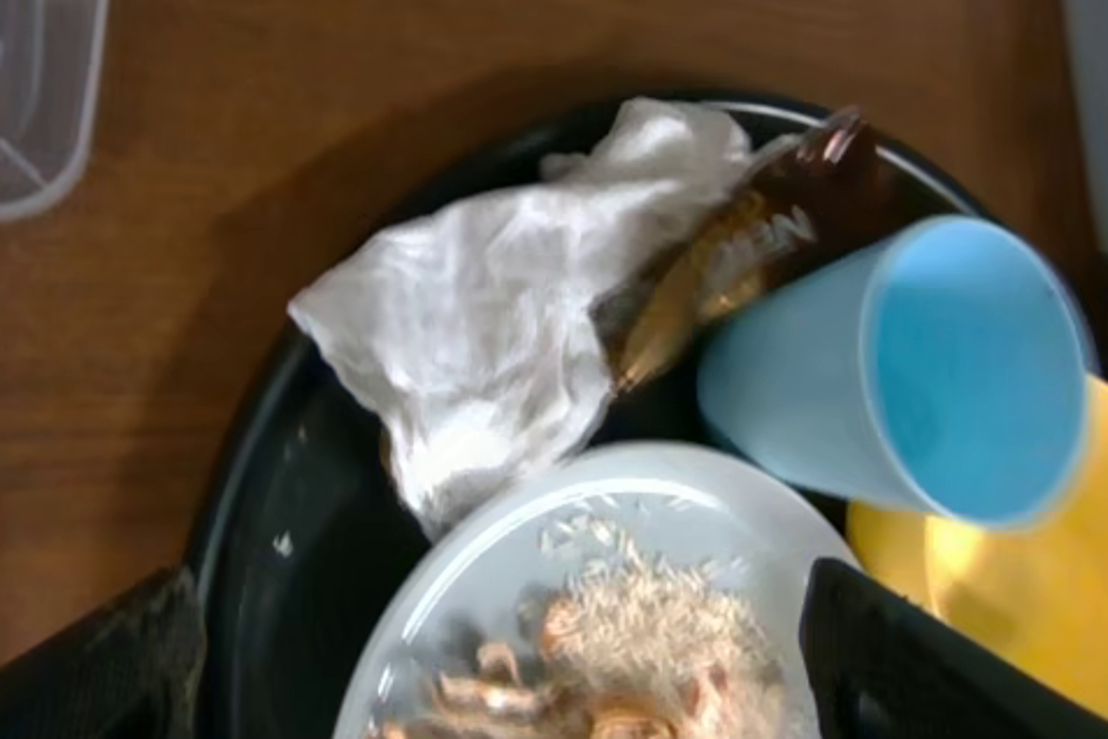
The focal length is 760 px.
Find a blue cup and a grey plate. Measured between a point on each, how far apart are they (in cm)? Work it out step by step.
Blue cup: pixel (844, 417), depth ≈ 18.0 cm
Grey plate: pixel (704, 510), depth ≈ 23.6 cm
Offset across the image ≈ 4.0 cm
Depth offset = 23.6 − 18.0 = 5.6 cm
Distance = √(offset across the image² + depth offset²) = √(4.0² + 5.6²) = 6.9 cm
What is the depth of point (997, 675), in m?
0.06
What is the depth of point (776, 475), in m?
0.23
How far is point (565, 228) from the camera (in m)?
0.20
